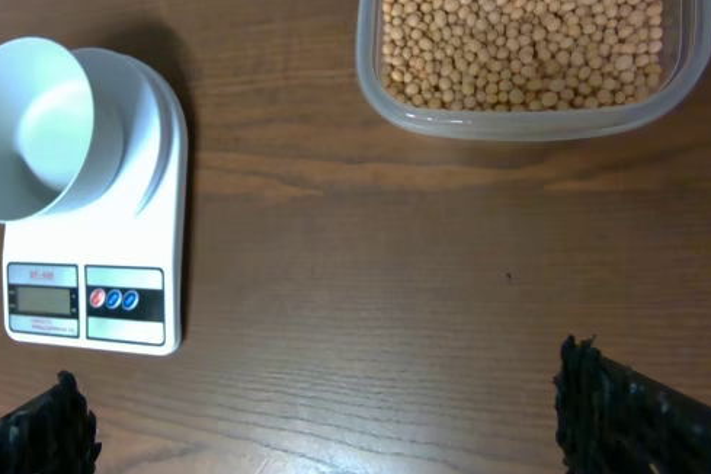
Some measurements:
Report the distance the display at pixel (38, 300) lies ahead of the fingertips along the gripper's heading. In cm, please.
23.3 centimeters forward.
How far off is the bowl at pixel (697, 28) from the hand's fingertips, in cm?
The gap is 24.4 centimeters.
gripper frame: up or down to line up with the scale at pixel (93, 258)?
To aim directly at the scale at pixel (93, 258), the end effector must shift, in its own frame, down.
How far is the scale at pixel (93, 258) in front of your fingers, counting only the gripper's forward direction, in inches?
9.2 inches more.
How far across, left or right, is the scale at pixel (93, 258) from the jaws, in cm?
Roughly 15.7 centimeters to the left for the scale at pixel (93, 258).
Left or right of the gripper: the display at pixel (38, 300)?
Left.
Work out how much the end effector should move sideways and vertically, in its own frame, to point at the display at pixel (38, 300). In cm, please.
Aligning the claw with the display at pixel (38, 300) in gripper coordinates takes 20.7 centimeters to the left and 12.4 centimeters down.
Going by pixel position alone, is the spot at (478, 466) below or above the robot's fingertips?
The spot at (478, 466) appears below the robot's fingertips in the picture.
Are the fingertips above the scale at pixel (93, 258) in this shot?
No.
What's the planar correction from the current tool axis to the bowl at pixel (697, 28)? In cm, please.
Aligning the claw with the bowl at pixel (697, 28) in the gripper frame takes 17.3 centimeters to the right and 6.8 centimeters up.
